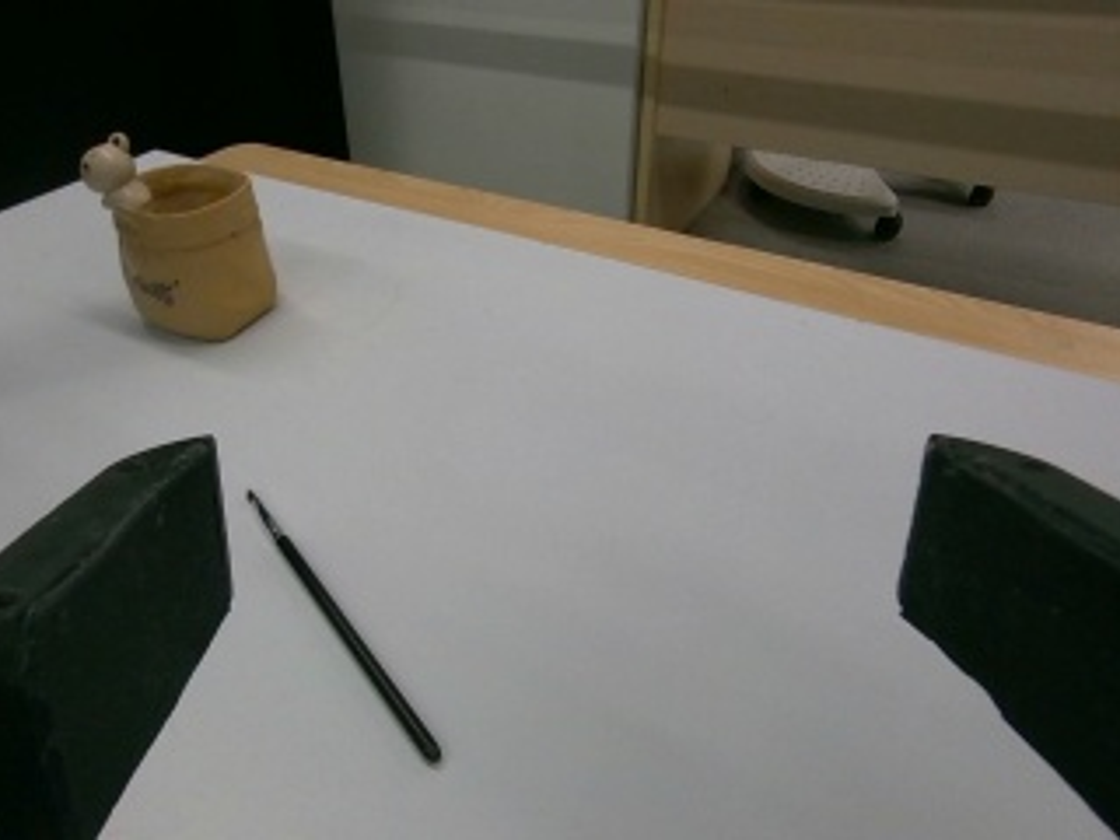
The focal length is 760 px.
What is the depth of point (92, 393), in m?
0.394
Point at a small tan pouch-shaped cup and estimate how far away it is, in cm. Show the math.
Pixel: (194, 260)
Edges: (173, 165), (214, 339)
Size in the image = √((214 − 173)² + (339 − 165)²) = 179 px
Real size ≈ 10.2 cm
Depth = focal length × real size ÷ size in the image = 760 × 10.2 ÷ 179 = 43.3 cm
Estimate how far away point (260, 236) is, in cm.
42.4
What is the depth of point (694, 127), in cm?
148.5
